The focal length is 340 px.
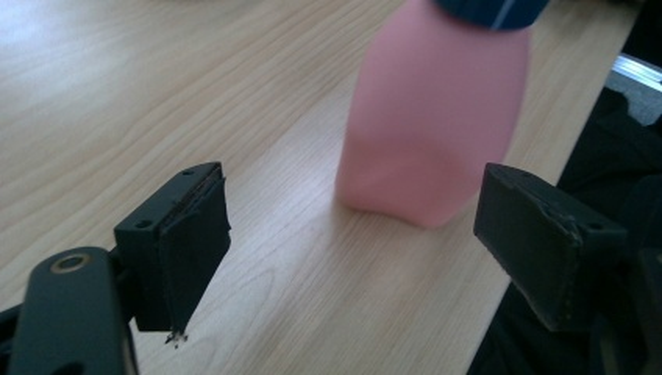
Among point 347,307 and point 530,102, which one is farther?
point 530,102

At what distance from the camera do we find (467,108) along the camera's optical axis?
0.400ft

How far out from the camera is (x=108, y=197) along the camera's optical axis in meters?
0.181

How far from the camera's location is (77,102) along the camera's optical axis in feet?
0.692

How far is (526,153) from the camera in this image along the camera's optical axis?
22.7 centimetres

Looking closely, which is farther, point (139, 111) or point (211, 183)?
point (139, 111)

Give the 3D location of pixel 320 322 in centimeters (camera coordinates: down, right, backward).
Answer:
(6.4, -0.5, -16.1)

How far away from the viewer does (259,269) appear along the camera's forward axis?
0.560ft

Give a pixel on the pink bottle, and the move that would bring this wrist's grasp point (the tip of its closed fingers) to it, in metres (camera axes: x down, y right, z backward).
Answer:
(433, 132), offset (-0.023, 0.029, -0.017)

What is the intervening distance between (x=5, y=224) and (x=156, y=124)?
0.293 ft

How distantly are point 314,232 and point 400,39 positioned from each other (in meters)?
0.105

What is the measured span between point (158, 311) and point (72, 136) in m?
0.178

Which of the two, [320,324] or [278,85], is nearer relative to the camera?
[320,324]

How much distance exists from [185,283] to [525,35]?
12.9 cm

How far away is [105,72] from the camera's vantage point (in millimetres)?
225

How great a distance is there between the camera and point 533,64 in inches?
10.83

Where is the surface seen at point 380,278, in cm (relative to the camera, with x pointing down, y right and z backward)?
(4.7, 2.5, -17.4)

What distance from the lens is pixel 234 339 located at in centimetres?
15.4
